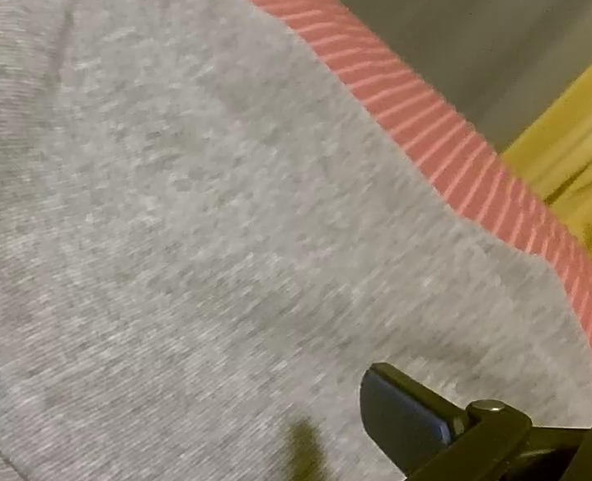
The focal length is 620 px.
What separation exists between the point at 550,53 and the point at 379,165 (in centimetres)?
87.9

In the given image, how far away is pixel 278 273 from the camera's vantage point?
201 millimetres

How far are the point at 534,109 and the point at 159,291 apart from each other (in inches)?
39.88

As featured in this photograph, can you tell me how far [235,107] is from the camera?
0.737ft

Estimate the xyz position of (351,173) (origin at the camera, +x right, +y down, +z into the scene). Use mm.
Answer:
(22, -26, 238)

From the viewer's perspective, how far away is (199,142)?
210 millimetres

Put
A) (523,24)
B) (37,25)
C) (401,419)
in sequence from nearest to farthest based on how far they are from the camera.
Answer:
(401,419)
(37,25)
(523,24)

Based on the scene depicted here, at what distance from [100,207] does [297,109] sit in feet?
0.308

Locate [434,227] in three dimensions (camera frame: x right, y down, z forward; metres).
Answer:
(0.055, -0.005, 0.242)

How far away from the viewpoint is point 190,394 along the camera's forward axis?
0.163 metres

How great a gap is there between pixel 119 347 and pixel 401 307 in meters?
0.103

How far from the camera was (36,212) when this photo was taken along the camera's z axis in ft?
0.517

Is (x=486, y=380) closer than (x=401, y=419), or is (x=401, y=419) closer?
(x=401, y=419)

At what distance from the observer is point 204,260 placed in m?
0.189

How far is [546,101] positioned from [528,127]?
0.193 feet

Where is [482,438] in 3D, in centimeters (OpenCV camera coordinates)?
(3.1, 3.1, 9.2)

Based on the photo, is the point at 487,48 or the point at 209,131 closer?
the point at 209,131

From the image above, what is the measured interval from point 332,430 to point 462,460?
0.102m

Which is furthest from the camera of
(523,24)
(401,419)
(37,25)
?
(523,24)

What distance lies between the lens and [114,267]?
16.9cm

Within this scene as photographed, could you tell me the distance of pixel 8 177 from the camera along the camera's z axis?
152 millimetres

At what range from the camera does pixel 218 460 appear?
0.156 metres
